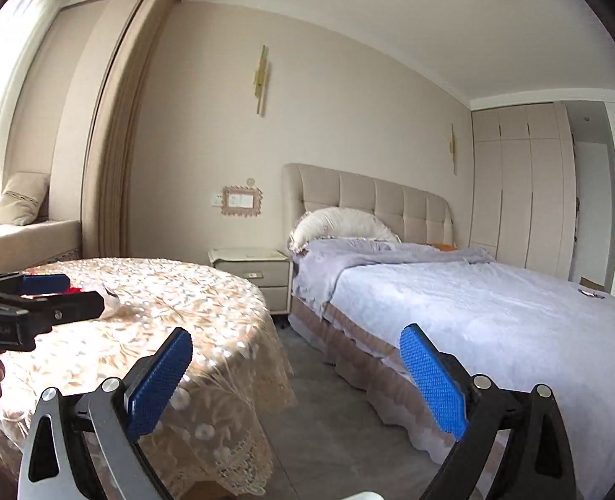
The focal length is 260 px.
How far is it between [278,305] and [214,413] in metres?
1.317

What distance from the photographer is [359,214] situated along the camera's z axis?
1.788 metres

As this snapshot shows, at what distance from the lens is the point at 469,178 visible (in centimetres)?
279.6

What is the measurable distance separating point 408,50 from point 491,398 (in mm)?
3071

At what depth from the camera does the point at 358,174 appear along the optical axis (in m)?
2.039

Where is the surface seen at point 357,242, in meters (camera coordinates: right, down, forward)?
(0.304, -0.046, 1.558)

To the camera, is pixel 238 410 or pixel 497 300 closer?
pixel 238 410

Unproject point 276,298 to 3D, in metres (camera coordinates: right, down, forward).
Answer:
(-0.188, 0.292, 1.525)

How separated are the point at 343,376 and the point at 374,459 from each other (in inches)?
18.67

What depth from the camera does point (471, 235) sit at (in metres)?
2.924

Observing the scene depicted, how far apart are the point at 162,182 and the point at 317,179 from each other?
107.6 cm

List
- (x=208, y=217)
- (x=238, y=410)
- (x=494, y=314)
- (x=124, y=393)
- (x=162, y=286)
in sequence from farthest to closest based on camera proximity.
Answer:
(x=208, y=217) > (x=494, y=314) > (x=162, y=286) > (x=238, y=410) > (x=124, y=393)

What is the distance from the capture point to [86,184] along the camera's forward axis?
0.868 meters

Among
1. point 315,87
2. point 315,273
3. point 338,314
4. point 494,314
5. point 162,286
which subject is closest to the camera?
point 162,286

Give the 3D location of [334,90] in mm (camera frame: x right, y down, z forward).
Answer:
(236, -1329, 1852)

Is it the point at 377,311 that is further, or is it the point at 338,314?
the point at 338,314

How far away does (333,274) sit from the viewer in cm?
116.8

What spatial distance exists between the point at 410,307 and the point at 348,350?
1.278ft

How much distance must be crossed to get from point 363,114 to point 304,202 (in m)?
1.023

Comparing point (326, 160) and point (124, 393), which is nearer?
point (124, 393)

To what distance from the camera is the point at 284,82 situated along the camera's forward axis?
1675 millimetres

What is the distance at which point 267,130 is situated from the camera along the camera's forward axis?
1696 mm

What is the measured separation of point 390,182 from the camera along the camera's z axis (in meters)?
2.145
